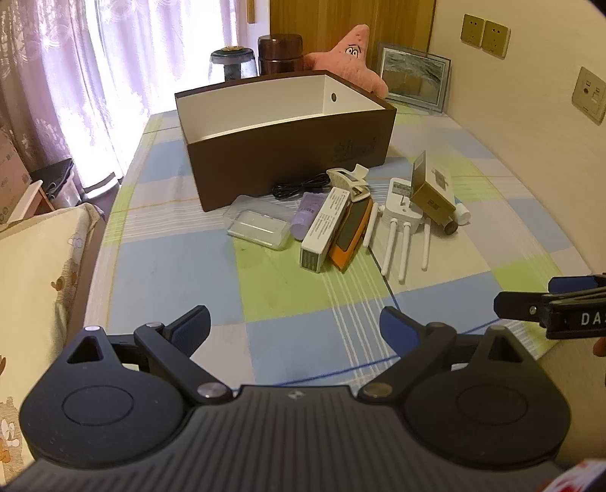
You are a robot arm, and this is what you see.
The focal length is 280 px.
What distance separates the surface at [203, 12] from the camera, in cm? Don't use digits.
one hundred seven centimetres
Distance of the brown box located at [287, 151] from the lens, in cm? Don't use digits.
forty centimetres
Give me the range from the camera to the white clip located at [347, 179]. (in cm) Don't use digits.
forty-one centimetres
